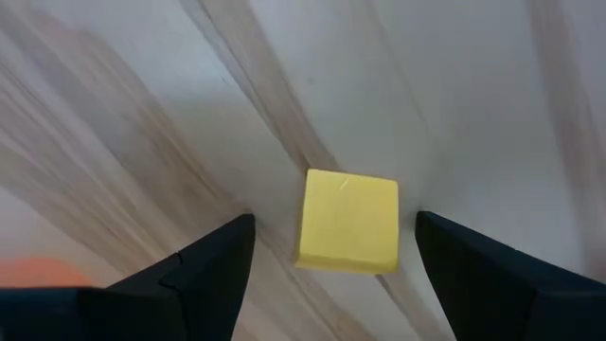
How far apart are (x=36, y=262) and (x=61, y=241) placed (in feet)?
0.05

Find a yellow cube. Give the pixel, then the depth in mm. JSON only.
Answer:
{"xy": [347, 221], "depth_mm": 103}

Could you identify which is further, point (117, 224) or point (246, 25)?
point (117, 224)

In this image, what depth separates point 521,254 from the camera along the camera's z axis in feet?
0.24

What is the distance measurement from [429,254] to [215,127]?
0.08 meters

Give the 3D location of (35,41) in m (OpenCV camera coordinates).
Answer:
(-0.079, -0.038, 0.088)

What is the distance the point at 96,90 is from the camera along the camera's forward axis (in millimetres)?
94

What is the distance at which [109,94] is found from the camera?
0.310 feet

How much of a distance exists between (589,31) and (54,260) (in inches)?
7.82

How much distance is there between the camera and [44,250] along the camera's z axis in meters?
0.12

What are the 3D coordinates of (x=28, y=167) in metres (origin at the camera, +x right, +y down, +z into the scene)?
(-0.094, -0.002, 0.103)

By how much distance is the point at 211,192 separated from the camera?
0.355ft

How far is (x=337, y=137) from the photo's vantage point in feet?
0.33

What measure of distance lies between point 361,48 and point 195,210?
78 mm

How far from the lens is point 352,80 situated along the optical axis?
0.310 feet

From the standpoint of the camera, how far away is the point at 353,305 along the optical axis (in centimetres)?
13.0

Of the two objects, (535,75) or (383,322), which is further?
(383,322)

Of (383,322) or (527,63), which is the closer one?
(527,63)
